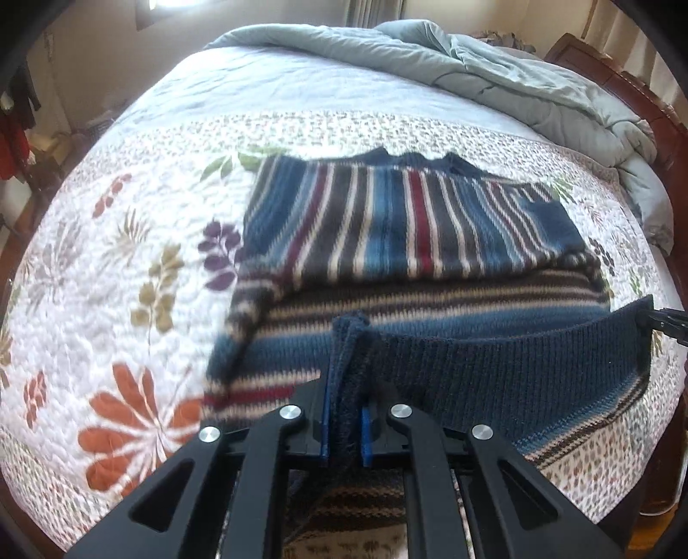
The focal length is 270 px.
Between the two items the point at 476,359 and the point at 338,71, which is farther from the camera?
the point at 338,71

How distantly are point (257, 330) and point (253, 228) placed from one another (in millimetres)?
91

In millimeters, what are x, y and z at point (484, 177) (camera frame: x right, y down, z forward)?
(219, -178, 343)

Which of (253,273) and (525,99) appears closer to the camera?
(253,273)

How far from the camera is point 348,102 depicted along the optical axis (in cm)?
47.8

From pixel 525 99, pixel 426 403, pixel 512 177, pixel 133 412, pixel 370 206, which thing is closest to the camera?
pixel 426 403

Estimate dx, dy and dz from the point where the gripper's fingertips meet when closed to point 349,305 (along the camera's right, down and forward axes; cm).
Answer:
(0.5, -2.3, 8.8)

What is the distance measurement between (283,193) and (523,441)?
11.85 inches

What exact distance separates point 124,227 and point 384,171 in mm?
335

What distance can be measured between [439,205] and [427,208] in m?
0.019

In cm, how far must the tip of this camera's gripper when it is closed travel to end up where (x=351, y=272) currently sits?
9.9

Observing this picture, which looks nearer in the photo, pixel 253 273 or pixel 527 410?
pixel 527 410

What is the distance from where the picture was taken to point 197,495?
0.041 metres

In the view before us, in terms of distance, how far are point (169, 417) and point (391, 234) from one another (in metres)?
0.251

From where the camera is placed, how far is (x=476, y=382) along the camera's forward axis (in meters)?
0.125

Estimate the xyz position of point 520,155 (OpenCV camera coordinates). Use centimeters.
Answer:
(38.7, -29.6, 42.5)

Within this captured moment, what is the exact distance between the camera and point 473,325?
217 mm

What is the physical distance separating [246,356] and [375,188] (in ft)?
0.699

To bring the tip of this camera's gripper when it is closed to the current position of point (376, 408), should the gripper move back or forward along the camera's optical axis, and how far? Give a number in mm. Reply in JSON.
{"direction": "back", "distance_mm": 51}

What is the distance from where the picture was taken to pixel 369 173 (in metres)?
0.284

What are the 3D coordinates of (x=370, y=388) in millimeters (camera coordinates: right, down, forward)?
(9, 34, 89)

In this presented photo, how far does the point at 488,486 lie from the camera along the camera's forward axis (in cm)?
4.1

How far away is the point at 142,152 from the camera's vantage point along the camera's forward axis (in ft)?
1.083

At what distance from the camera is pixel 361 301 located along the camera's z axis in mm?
220

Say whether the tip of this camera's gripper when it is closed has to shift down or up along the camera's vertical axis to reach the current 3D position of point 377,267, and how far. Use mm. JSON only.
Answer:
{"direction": "up", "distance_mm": 54}

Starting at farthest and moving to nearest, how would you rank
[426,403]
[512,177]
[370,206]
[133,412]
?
[512,177] > [370,206] > [133,412] > [426,403]

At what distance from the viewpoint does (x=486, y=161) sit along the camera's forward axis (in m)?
0.394
